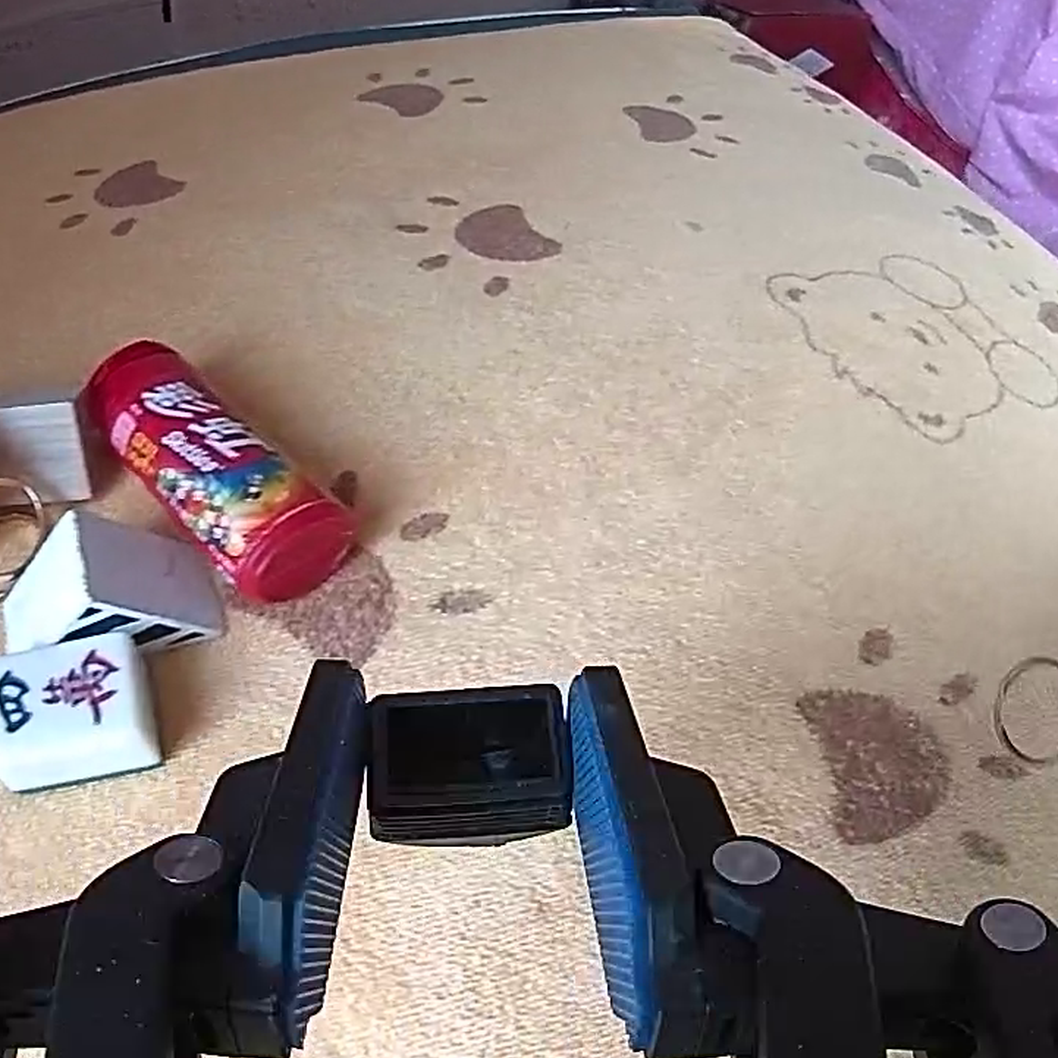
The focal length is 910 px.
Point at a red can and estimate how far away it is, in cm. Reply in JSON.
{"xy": [275, 536], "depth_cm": 21.0}
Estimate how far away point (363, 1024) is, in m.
0.16
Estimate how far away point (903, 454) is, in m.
0.27
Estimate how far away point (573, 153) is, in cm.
40.0
